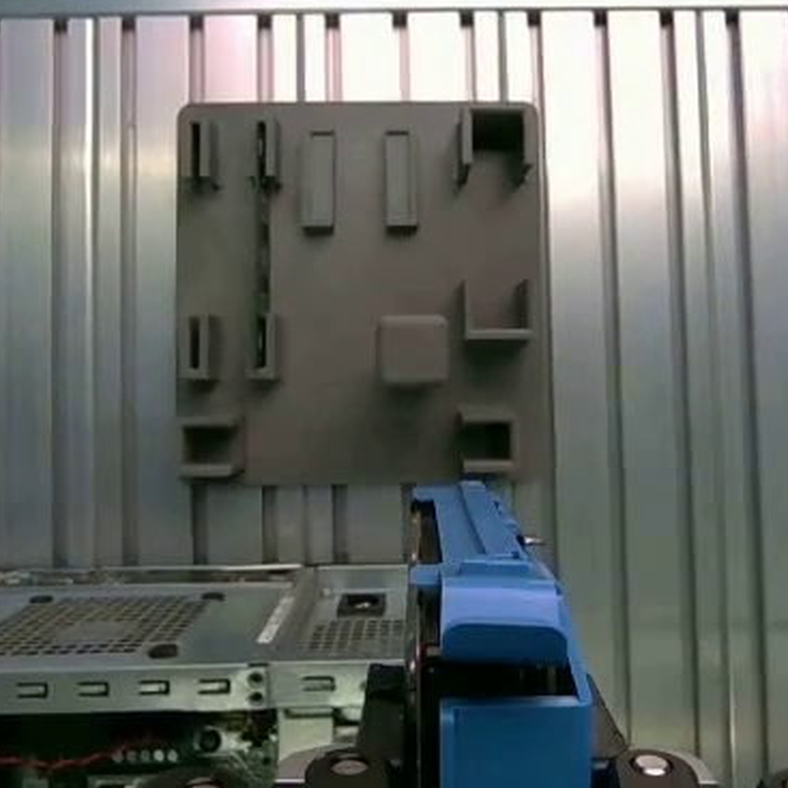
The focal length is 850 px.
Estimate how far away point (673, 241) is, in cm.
50.0
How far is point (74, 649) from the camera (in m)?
0.327
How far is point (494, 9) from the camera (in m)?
0.501
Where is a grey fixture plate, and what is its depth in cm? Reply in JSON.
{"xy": [421, 228], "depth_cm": 48.1}
